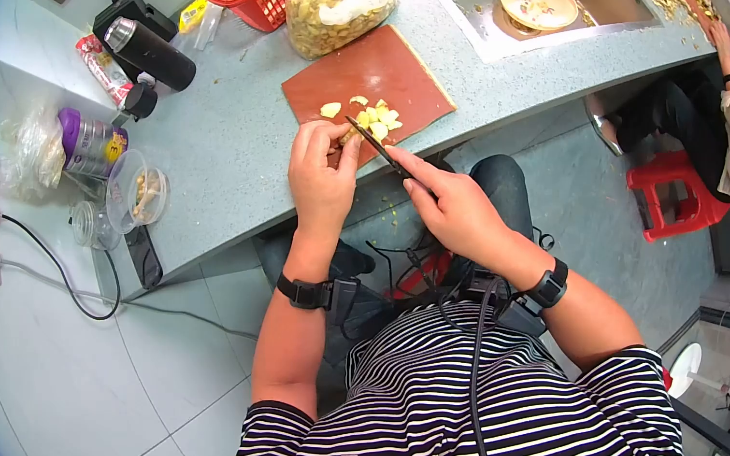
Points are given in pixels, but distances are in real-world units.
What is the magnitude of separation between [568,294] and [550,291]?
27 mm

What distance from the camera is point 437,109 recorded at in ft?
1.237

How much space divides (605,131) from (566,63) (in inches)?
40.50

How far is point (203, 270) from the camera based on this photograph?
0.892m

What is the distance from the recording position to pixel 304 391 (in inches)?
14.31

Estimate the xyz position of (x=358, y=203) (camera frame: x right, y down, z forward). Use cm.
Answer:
(-2.7, -9.7, 117.2)

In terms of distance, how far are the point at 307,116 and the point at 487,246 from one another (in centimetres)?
30.3

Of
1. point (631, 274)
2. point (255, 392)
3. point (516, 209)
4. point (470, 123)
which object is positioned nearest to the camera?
point (255, 392)

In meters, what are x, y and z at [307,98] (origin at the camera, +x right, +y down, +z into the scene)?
(-0.087, -0.190, 0.404)

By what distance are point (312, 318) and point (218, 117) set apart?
36.8cm

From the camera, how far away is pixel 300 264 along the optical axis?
0.371m

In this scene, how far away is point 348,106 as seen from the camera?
39.7cm

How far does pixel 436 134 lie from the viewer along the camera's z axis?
1.273ft

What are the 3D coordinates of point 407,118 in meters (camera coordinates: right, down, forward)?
(0.057, -0.149, 0.383)

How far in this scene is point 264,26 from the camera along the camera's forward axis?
42.6 cm

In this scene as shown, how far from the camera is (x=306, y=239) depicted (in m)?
0.370

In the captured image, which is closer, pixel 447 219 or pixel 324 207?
pixel 447 219

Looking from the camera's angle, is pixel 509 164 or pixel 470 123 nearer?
pixel 470 123

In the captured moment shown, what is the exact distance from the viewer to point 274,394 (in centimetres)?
33.4

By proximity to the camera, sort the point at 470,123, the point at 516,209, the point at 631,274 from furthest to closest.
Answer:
1. the point at 631,274
2. the point at 516,209
3. the point at 470,123

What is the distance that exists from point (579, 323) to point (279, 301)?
0.377 meters

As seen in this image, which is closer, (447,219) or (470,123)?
(447,219)

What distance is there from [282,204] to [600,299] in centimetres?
44.4
